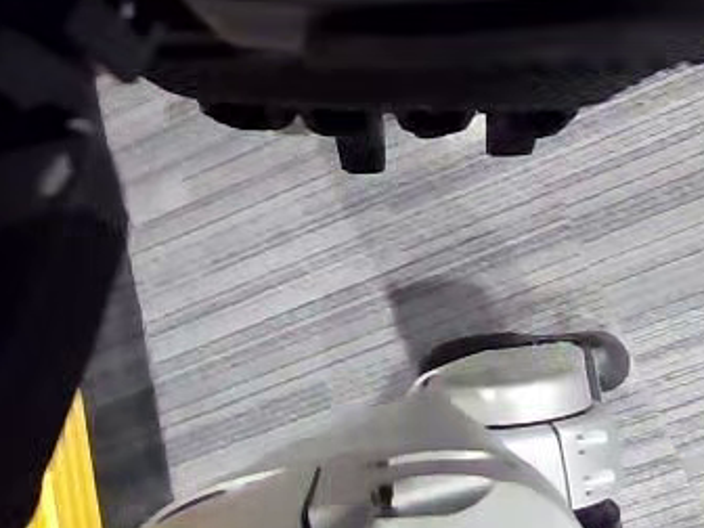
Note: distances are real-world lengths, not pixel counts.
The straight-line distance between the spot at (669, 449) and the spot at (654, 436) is 16 mm.
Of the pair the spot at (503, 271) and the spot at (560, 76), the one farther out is the spot at (503, 271).
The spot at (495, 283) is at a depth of 644 mm.
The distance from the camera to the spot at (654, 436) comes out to 594 mm.
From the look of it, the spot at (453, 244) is 660 mm from the camera.
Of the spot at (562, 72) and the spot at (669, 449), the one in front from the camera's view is the spot at (562, 72).
